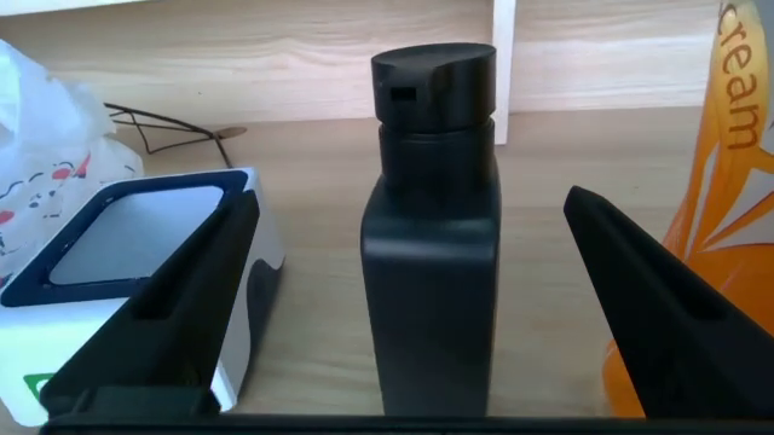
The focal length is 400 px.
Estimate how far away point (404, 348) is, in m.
0.114
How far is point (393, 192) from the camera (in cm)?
10.6
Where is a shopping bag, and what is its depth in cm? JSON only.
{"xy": [50, 121], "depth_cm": 30.9}
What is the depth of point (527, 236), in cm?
27.0
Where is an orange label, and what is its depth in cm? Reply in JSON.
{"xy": [714, 181], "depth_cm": 11.4}
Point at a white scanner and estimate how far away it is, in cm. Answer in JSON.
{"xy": [133, 261], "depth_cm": 17.9}
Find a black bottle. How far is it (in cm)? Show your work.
Position in the image: (432, 242)
Endpoints: (360, 229), (500, 229)
Span in pixels = 500 − 360 = 140 px
Actual span ≈ 3.4 cm
Depth = focal length × actual span ÷ span in pixels = 400 × 3.4 ÷ 140 = 9.7 cm
